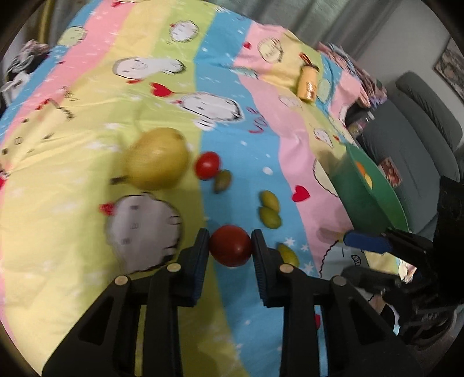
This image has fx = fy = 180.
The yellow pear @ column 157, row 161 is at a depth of 13.6 cm.
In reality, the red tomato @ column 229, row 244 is 2.9 cm wide.
